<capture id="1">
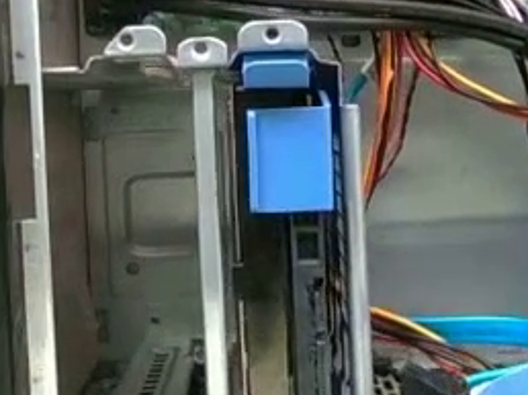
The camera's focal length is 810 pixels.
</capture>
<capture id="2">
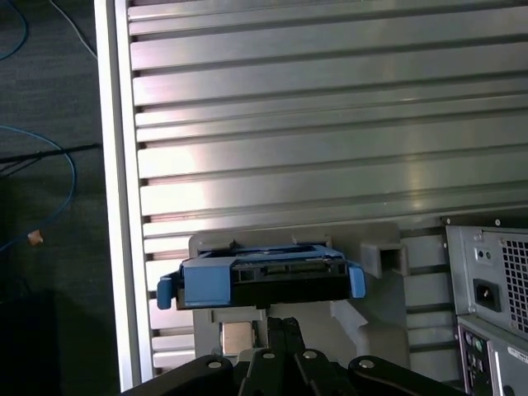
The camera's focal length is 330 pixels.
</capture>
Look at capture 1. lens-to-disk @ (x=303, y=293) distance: 0.214 m
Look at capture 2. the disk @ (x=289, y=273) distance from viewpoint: 0.188 m
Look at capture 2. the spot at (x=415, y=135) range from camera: 0.344 m
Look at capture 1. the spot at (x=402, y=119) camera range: 0.360 m
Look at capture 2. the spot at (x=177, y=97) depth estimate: 0.350 m
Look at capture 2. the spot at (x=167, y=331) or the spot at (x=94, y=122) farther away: the spot at (x=94, y=122)
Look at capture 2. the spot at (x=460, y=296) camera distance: 0.324 m
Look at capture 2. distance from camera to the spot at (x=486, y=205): 0.341 m
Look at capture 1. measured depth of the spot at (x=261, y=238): 0.211 m
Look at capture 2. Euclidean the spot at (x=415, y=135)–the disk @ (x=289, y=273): 0.241 m
